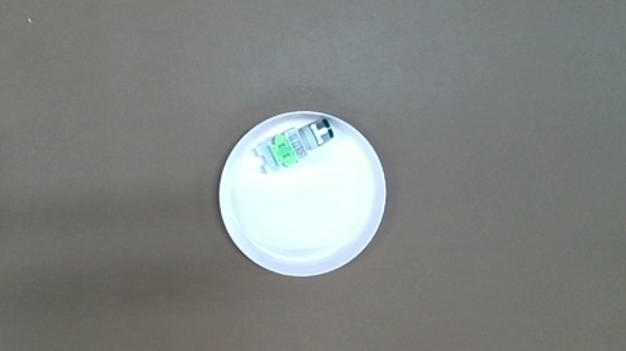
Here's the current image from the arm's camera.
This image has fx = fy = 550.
**I'm curious how wide the pink plate seen at (303, 194) is. [centimetres] Answer in JSON.**
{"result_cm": 18.4}

